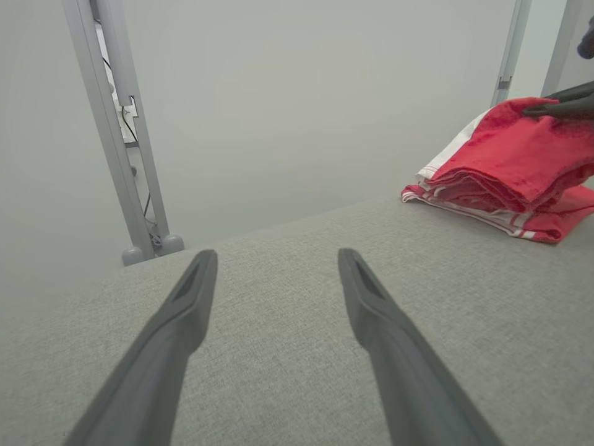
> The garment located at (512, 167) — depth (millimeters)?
312 mm
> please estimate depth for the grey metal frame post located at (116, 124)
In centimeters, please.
48.0 cm
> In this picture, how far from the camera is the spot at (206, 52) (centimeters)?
51.4 cm
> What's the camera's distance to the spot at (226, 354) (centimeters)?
18.3 cm
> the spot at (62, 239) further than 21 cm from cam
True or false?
true
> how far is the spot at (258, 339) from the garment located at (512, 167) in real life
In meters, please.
0.298 m
